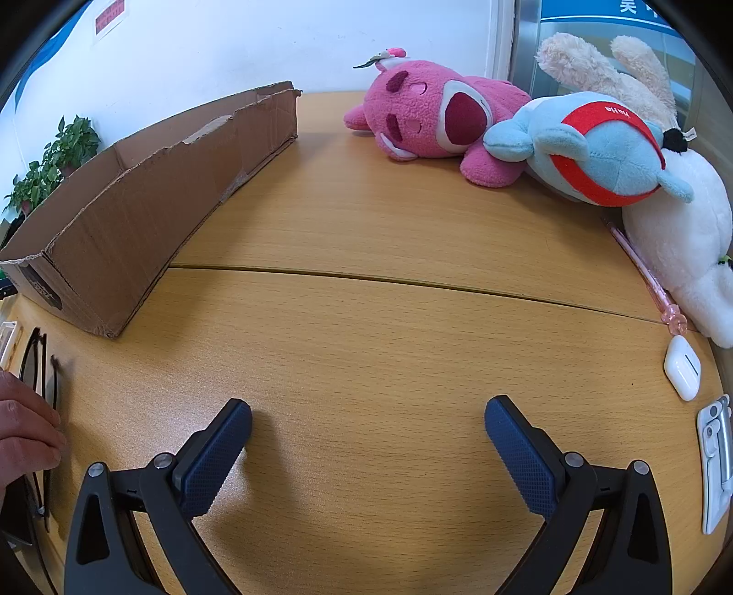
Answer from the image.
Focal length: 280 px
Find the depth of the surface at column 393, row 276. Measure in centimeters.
The depth is 15.7 cm.
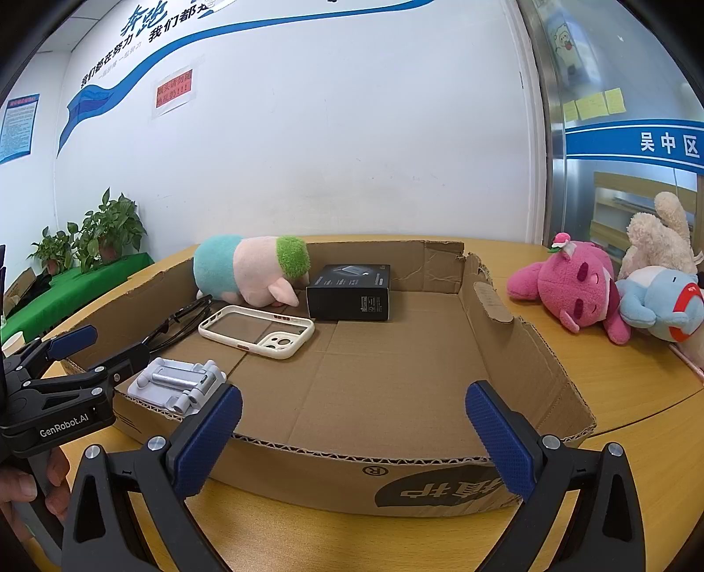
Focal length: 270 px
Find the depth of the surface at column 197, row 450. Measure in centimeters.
The depth is 6.6 cm.
